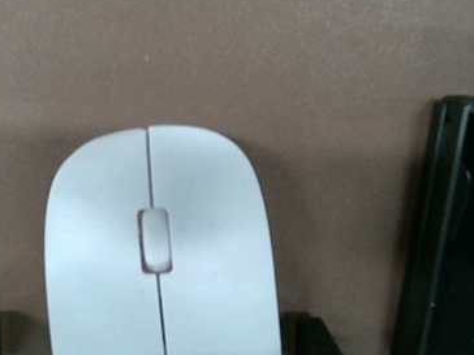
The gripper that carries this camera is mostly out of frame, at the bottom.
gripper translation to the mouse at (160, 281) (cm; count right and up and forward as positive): (0.6, 3.6, -3.7)
